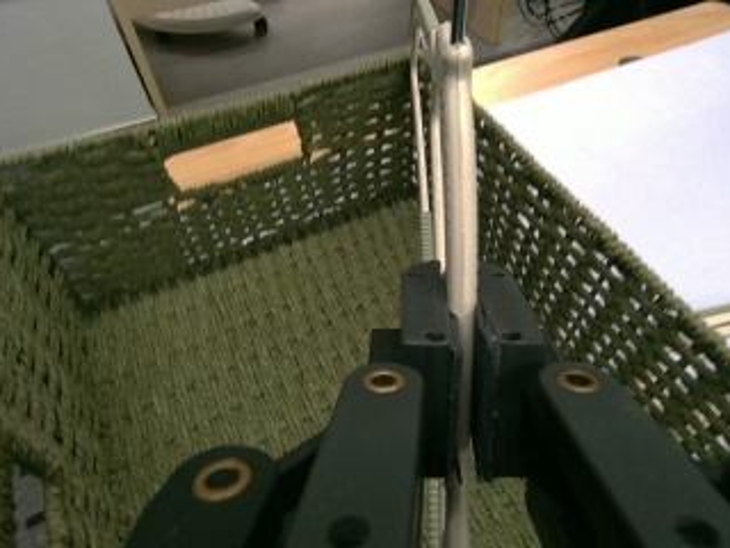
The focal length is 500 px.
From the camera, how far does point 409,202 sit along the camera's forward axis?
1.286ft

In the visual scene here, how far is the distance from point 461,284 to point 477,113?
215 mm

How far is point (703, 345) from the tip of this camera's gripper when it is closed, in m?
0.142

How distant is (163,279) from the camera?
1.149 feet

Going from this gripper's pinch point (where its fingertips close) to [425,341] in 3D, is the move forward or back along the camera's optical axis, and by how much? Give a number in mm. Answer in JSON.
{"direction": "back", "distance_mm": 33}

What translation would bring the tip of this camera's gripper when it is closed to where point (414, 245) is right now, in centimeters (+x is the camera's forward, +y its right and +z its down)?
(25.3, 1.9, -2.9)

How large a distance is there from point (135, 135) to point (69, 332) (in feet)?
0.388

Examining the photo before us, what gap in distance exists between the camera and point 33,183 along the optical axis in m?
0.268

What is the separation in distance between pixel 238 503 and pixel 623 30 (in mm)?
748

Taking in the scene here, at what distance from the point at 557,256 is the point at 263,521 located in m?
0.233

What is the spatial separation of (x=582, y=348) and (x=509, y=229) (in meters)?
0.080

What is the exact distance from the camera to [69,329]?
29.6 centimetres

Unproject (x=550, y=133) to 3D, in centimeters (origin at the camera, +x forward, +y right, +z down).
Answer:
(45.7, 17.7, -13.3)

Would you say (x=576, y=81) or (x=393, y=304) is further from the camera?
(x=576, y=81)

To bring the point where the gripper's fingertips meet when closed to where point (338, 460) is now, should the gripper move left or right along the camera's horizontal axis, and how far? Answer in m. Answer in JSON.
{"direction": "left", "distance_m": 0.021}

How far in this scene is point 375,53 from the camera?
5.650ft

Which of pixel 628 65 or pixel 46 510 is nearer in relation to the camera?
pixel 46 510

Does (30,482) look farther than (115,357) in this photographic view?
No

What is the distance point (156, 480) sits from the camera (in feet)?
0.901

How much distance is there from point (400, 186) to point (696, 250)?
23.6 cm

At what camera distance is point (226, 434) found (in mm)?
287

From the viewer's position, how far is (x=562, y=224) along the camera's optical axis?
0.242 m

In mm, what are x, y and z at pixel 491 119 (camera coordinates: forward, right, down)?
(269, 70, -85)

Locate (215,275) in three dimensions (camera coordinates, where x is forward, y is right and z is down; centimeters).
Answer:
(35.3, -10.3, 0.1)

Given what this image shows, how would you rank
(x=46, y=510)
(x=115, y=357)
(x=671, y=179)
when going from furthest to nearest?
(x=671, y=179), (x=115, y=357), (x=46, y=510)

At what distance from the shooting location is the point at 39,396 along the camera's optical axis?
224 mm

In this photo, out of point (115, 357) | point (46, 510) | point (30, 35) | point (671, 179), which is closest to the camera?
point (46, 510)
